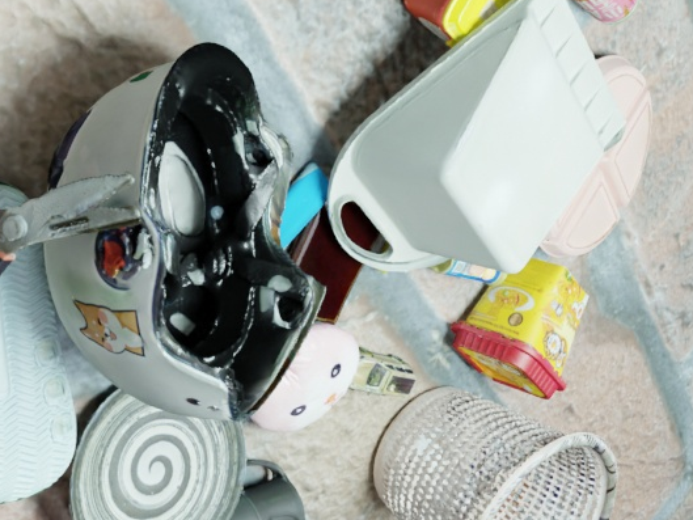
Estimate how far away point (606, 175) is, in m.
1.289
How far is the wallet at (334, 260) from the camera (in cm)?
112.0
